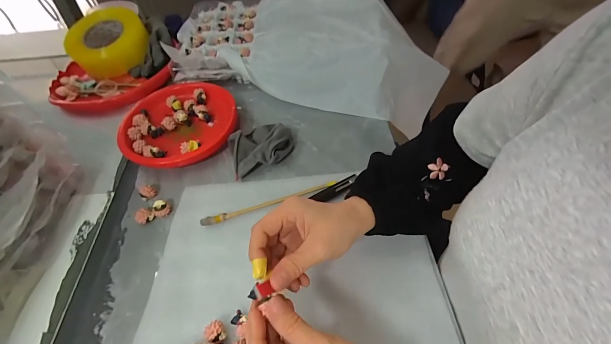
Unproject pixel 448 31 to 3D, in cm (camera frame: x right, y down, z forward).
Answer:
(51.9, -50.6, 107.9)

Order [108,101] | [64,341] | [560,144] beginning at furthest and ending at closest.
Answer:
[108,101] → [64,341] → [560,144]

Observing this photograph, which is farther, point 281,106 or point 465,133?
point 281,106

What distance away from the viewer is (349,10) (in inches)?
22.47

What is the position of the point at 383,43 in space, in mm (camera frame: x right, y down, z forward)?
(136, -224, 523)

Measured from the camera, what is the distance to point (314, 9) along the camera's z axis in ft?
1.900

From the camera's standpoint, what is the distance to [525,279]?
0.669ft

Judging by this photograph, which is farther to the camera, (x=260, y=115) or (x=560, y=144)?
(x=260, y=115)

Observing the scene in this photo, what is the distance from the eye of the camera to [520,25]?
3.360ft

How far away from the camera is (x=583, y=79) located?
0.202 meters

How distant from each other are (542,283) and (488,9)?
1071 millimetres

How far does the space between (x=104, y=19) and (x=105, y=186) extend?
1.323 feet

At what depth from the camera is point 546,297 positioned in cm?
19.2

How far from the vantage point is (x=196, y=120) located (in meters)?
0.490

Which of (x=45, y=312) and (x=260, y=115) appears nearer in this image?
(x=45, y=312)

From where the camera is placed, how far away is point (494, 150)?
29.5cm

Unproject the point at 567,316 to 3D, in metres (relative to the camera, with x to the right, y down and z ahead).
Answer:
(0.157, 0.087, 0.179)

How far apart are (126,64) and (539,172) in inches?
26.91

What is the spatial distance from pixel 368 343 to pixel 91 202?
40.8cm

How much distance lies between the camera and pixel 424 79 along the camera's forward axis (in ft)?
1.829

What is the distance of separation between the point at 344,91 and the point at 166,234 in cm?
35.2

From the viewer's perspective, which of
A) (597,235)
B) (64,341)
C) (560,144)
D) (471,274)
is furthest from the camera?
(64,341)

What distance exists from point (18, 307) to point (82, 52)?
0.482 meters
